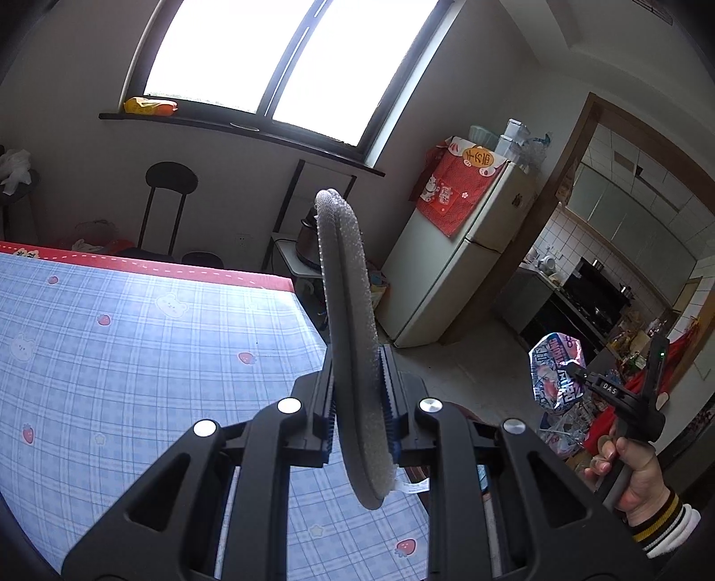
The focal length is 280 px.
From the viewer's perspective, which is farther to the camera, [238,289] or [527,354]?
[527,354]

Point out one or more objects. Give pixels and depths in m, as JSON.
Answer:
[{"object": "table", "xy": [134, 340], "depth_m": 0.325}]

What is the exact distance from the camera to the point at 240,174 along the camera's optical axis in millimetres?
1167

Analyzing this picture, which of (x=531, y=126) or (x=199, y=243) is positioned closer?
(x=199, y=243)

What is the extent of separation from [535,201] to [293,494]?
199.9 centimetres

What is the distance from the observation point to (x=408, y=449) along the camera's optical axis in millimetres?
63

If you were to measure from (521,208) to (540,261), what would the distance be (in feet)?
6.680

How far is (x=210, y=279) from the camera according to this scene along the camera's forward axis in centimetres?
52.1

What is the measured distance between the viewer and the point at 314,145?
1387mm

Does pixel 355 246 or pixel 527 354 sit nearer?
pixel 355 246

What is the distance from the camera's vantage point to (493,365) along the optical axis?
2.207 meters

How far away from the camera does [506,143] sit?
3.991ft

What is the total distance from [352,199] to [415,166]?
0.486m

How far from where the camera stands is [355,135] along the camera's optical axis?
1514 mm

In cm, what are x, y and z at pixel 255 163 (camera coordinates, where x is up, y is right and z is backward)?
(59.6, -49.5, -117.1)

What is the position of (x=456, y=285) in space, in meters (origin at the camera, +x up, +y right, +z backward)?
(0.007, 0.608, -1.639)

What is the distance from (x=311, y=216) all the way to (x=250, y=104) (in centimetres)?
68.0

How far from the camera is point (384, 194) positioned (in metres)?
1.693
